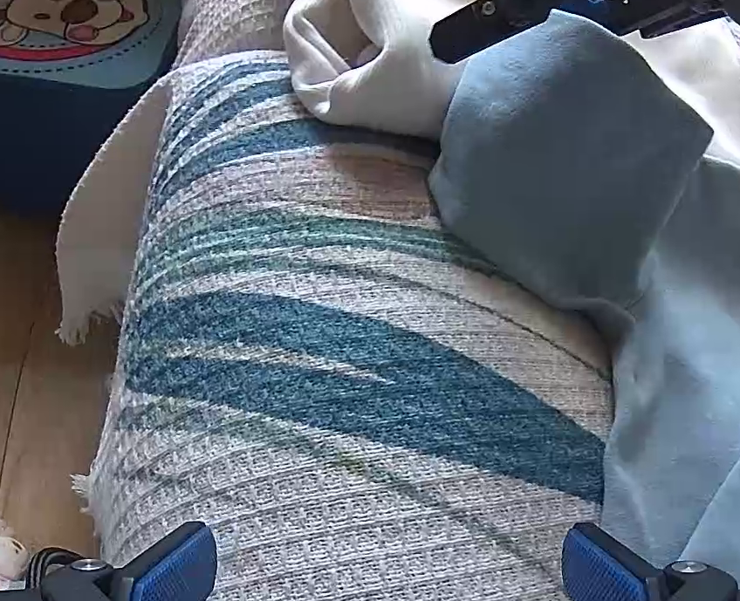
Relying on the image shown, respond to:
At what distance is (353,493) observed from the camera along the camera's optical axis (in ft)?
0.632

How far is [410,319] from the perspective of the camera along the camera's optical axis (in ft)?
0.747

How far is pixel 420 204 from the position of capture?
10.39 inches

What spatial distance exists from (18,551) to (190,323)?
325 millimetres

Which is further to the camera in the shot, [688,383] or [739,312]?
[739,312]

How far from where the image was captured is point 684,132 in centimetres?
24.2

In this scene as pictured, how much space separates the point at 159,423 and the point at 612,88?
207mm

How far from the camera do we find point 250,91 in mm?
291

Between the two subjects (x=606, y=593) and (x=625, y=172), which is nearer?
(x=606, y=593)

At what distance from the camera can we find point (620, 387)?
0.231 m

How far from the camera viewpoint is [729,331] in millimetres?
316

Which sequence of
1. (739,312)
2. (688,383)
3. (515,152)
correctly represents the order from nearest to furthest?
(515,152)
(688,383)
(739,312)

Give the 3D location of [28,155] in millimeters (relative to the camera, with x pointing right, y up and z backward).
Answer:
(-312, 141, -532)

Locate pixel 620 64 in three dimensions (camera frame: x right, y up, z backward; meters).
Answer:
(0.093, 0.092, -0.223)

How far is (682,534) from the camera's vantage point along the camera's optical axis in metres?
0.217

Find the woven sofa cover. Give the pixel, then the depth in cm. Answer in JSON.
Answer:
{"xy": [338, 406], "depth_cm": 20.6}

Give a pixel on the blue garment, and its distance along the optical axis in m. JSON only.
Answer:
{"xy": [572, 163], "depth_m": 0.240}

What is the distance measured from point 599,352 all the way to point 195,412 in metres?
0.160

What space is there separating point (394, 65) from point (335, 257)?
0.282 ft
